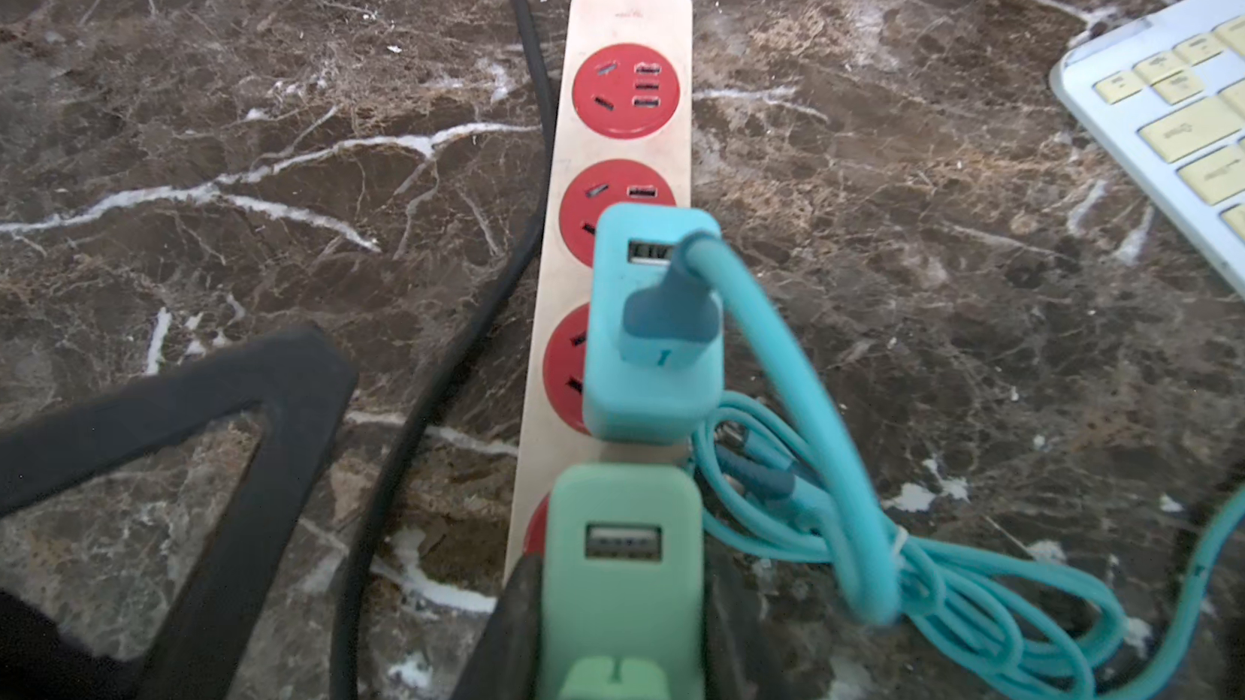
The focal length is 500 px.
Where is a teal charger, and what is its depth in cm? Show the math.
Location: (636, 239)
Endpoints: (589, 320), (722, 328)
Apparent size = √((722 − 589)² + (328 − 320)²) = 133 px
Real size ≈ 2.4 cm
Distance = focal length × real size / apparent size = 500 × 2.4 / 133 = 9.0 cm
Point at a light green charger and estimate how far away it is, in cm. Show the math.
Location: (621, 602)
Endpoints: (541, 604), (702, 604)
Apparent size = 702 − 541 = 161 px
Real size ≈ 2.5 cm
Distance = focal length × real size / apparent size = 500 × 2.5 / 161 = 7.8 cm
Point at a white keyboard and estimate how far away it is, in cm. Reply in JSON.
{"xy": [1207, 92], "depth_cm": 17.6}
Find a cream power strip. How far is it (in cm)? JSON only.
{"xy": [621, 139], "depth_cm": 16.3}
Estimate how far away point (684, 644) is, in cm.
7.5
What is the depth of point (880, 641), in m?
0.137
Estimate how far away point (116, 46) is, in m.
0.261
